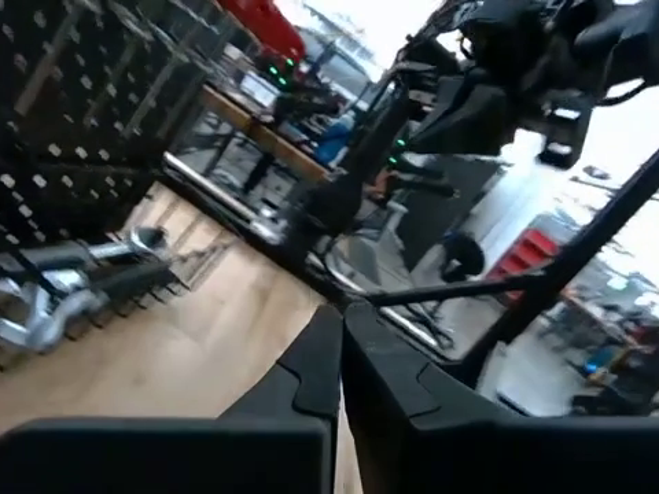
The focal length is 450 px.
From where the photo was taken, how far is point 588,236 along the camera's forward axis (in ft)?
2.277

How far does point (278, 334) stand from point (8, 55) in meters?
0.378

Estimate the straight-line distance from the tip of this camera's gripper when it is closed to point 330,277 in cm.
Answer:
65.4

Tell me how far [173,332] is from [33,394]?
145 mm

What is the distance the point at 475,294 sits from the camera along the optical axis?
733mm

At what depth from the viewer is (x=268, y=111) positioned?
2143 millimetres

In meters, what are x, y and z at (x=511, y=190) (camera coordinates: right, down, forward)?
(1.995, -0.627, 5.023)

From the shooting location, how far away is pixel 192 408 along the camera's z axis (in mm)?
333

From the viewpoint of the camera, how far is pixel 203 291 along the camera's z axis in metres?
0.495

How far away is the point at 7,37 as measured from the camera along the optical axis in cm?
21.3

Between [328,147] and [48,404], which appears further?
[328,147]

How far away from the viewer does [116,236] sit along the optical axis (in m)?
0.449

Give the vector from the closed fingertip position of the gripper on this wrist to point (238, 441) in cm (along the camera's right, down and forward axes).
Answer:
(-1.0, -0.5, -7.5)

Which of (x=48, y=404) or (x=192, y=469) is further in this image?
(x=48, y=404)

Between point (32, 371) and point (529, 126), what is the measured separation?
1.317 ft

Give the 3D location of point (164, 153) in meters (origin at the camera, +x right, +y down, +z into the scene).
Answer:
(-0.161, -0.091, 0.424)

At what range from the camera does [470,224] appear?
16.823 ft

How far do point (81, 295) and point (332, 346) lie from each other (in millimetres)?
288

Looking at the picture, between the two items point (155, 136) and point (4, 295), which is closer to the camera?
point (4, 295)

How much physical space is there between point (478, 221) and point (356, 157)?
4.710 metres

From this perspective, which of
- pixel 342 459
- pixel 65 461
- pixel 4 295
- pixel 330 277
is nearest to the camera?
pixel 65 461

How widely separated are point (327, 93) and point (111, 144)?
72.32 inches

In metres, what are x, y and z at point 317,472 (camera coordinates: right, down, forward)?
(-0.001, 0.019, 0.036)

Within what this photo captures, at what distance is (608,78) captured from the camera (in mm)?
372

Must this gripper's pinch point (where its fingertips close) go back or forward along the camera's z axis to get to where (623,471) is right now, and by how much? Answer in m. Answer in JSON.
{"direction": "back", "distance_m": 0.072}

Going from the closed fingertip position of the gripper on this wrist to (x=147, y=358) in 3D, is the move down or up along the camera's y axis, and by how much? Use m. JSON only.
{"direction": "down", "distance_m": 0.069}

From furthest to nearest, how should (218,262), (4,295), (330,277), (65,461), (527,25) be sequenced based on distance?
1. (330,277)
2. (218,262)
3. (527,25)
4. (4,295)
5. (65,461)
